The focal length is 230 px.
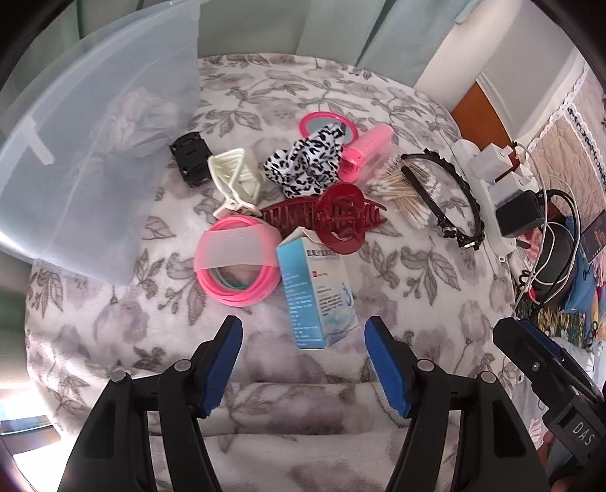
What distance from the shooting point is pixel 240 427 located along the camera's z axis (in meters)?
0.132

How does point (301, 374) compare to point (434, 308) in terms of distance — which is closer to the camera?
point (301, 374)

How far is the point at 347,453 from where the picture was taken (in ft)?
0.331

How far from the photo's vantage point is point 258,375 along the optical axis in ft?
0.511

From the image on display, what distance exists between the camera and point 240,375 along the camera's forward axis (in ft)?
0.504

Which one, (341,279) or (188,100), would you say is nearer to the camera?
(341,279)

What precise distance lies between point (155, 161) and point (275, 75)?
9.23 inches

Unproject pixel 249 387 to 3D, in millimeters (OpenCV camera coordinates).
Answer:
(-35, 86, 138)

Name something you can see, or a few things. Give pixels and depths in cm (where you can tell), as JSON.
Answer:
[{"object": "leopard-print scrunchie", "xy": [303, 161], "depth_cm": 17.8}, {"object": "light-blue carton", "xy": [318, 295], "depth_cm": 13.8}, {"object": "white band", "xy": [237, 261]}, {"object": "pink roller", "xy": [366, 151], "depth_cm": 21.3}, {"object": "pink mirror", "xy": [328, 125]}, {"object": "clear plastic container", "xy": [95, 159]}]

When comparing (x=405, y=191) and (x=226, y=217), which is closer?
(x=226, y=217)

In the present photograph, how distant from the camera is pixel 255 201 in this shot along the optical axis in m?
0.196

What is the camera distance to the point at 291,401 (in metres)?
0.139

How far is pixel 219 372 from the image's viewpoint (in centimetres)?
7.8

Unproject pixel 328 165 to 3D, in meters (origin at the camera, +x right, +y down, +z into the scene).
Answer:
(0.023, -0.081, 0.188)

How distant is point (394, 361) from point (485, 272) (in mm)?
238

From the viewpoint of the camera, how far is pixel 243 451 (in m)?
0.105

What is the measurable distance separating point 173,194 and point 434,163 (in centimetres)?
31.9

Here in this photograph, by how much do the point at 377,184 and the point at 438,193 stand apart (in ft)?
0.229
